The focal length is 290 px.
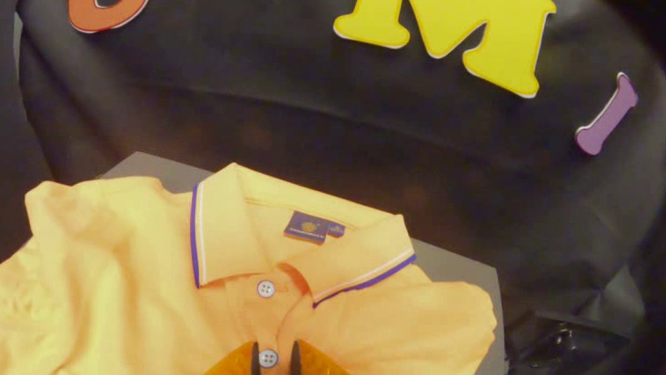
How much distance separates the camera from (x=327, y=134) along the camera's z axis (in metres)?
0.536

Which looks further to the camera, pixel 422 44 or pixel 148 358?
pixel 422 44

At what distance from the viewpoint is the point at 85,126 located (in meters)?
0.531

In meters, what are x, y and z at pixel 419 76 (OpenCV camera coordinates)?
(0.152, -0.220, 0.449)

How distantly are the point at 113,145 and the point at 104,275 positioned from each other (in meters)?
0.638

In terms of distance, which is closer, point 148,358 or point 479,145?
point 148,358

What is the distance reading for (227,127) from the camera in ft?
1.758

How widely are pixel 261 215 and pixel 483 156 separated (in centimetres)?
50.0

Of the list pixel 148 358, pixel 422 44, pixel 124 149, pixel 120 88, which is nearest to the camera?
pixel 148 358

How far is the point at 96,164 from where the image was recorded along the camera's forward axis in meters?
0.597

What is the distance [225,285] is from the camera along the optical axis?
140 millimetres

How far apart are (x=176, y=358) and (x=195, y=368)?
0.011 metres

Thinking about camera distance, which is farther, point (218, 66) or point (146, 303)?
point (218, 66)

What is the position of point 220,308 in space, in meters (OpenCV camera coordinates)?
(-0.057, 0.071, 0.131)

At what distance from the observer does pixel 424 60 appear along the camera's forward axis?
429 millimetres

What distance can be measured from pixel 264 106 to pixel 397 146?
255mm

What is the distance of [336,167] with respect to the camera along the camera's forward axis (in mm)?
576

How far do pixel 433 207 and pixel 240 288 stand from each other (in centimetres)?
54.5

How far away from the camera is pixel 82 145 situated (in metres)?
0.560

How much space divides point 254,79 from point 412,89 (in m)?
0.269

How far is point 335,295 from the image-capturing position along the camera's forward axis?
0.487ft

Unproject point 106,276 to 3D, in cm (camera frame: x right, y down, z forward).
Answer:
(-11.9, 5.0, 11.4)

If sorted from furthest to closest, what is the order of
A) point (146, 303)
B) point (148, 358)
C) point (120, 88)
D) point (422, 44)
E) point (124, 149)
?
point (124, 149)
point (120, 88)
point (422, 44)
point (146, 303)
point (148, 358)
